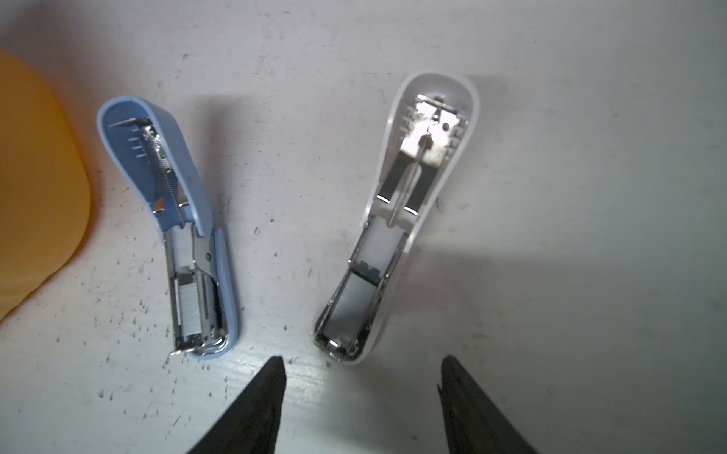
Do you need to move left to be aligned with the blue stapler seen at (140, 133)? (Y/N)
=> Y
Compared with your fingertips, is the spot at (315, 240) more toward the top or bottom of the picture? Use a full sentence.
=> The spot at (315, 240) is nearer the top of the picture than the fingertips.
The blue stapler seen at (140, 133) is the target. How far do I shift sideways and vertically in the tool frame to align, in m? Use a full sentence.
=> The in-plane displacement from the gripper axis to the blue stapler seen at (140, 133) amounts to 0.094m to the left and 0.070m up.
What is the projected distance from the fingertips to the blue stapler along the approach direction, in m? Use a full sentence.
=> The forward offset of the blue stapler from the gripper's fingertips along the approach axis is 0.054m.
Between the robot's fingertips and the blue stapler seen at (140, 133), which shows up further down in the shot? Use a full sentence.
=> The robot's fingertips are further down in the shot.
